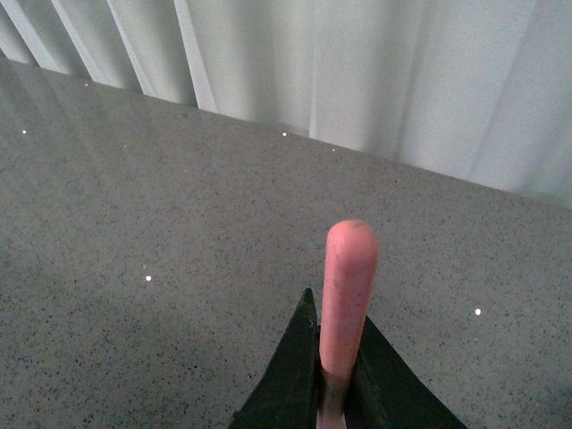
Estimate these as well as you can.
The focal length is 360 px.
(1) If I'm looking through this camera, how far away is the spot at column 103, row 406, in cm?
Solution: 28.0
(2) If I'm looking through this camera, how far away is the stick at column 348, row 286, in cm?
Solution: 6.3
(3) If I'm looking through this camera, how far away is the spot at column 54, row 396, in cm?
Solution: 28.8
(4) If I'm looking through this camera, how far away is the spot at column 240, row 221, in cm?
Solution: 40.8
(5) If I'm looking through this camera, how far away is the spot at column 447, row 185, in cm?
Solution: 42.8
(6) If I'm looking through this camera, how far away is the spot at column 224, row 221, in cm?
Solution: 40.9
